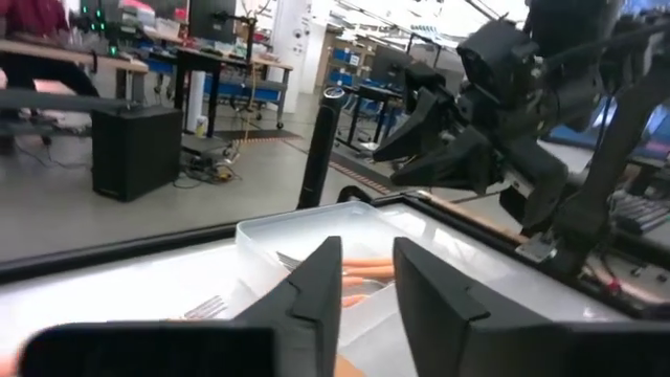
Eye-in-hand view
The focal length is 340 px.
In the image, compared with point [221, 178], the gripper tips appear lower.
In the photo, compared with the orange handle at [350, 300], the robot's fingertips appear higher.
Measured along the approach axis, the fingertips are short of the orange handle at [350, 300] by 26.4 cm.
